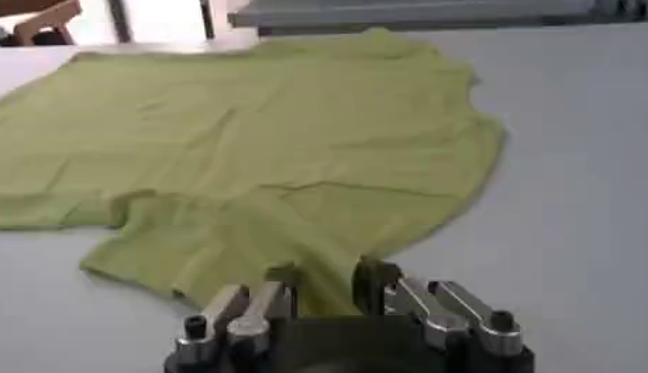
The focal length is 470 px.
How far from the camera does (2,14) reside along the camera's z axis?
186.6 cm

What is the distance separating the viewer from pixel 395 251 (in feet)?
0.821

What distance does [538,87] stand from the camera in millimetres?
435

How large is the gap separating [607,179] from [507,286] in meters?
0.129

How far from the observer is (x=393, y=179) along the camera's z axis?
31.2 cm

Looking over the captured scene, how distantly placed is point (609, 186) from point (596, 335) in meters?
0.128

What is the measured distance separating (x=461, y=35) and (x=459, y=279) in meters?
0.481

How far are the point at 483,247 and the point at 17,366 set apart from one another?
0.226 metres

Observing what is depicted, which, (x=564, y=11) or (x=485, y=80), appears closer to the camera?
(x=485, y=80)

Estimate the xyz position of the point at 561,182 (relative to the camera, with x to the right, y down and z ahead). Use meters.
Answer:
(0.150, -0.003, 0.294)

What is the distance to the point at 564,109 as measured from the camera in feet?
1.287

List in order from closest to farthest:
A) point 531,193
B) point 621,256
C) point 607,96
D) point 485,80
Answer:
point 621,256
point 531,193
point 607,96
point 485,80

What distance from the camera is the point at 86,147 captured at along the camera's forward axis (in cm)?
39.0

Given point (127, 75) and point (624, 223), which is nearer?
point (624, 223)

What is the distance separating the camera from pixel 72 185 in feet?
1.096

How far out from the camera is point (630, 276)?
220 millimetres

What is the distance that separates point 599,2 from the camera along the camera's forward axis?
3.532ft

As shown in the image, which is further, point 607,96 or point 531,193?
point 607,96

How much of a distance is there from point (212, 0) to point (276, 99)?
1523mm

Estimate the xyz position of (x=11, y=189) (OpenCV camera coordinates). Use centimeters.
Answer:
(-22.7, 0.2, 33.5)

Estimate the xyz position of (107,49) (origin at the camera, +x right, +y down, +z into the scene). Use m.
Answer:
(-0.324, -0.205, 0.691)

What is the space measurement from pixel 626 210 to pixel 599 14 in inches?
40.44

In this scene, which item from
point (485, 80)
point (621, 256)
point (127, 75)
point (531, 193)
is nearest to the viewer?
point (621, 256)
